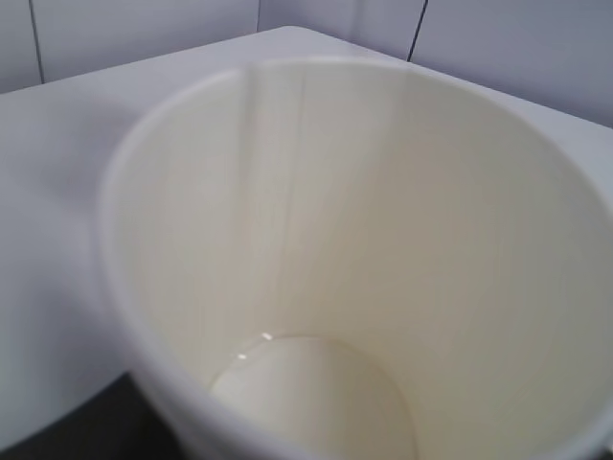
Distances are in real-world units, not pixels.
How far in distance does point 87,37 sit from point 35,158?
0.513 feet

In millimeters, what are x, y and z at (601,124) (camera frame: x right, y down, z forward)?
(331, -102, 535)

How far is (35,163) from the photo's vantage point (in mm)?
280

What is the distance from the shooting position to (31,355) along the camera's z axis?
0.585 ft

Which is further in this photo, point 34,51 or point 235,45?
point 235,45

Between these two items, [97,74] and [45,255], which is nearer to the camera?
[45,255]

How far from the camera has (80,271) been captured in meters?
0.22

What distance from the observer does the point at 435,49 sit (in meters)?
0.58

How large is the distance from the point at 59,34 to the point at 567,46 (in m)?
0.50

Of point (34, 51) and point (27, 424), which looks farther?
point (34, 51)

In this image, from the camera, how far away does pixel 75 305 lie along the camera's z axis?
0.20 meters

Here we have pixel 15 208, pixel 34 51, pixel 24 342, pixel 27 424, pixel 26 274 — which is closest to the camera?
pixel 27 424

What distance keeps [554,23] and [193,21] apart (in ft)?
1.26

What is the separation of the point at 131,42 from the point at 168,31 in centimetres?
4.9

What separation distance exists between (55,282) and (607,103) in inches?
22.11

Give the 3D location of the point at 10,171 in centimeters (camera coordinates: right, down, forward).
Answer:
(-16.8, -2.5, 27.0)

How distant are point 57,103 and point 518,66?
47.7cm

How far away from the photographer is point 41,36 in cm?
35.7

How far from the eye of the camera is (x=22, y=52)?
351 mm

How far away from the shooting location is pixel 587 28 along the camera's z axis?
0.50 meters

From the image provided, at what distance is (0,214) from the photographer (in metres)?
0.24

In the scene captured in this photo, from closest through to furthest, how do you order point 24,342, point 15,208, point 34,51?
point 24,342, point 15,208, point 34,51

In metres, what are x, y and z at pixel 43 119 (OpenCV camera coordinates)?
(-0.179, -0.065, 0.324)
